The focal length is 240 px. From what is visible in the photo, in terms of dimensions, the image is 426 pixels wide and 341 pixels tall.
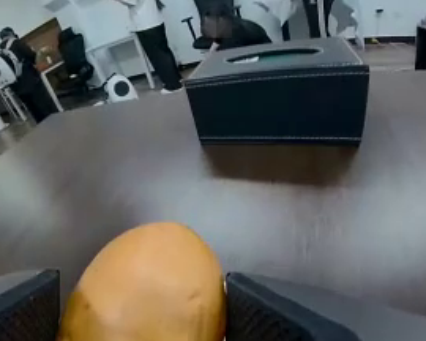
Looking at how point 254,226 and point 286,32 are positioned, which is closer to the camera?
point 254,226

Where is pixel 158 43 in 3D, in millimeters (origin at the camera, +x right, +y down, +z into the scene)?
(-560, -1462, 2492)

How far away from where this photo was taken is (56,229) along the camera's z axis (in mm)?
256

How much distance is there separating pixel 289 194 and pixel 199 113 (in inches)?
5.90

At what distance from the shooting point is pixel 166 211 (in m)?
0.26

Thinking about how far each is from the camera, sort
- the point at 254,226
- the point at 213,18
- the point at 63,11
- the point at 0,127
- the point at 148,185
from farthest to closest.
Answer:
the point at 0,127 > the point at 63,11 > the point at 213,18 > the point at 148,185 > the point at 254,226

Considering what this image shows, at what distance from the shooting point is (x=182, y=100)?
49.8 centimetres

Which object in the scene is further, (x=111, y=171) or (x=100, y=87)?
(x=100, y=87)

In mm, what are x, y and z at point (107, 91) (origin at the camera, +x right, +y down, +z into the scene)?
(-1202, -956, 2540)

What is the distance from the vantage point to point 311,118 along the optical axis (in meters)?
0.28

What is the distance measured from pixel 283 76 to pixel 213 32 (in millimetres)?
2161

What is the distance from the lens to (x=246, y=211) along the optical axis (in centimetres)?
24.3

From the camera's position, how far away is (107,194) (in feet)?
0.97

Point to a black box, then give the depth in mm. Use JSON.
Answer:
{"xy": [279, 106], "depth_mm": 278}

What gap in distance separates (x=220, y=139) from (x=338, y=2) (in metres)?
2.72

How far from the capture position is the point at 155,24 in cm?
234.9

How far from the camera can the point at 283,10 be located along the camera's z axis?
1.99 m

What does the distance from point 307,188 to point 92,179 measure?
0.29 meters
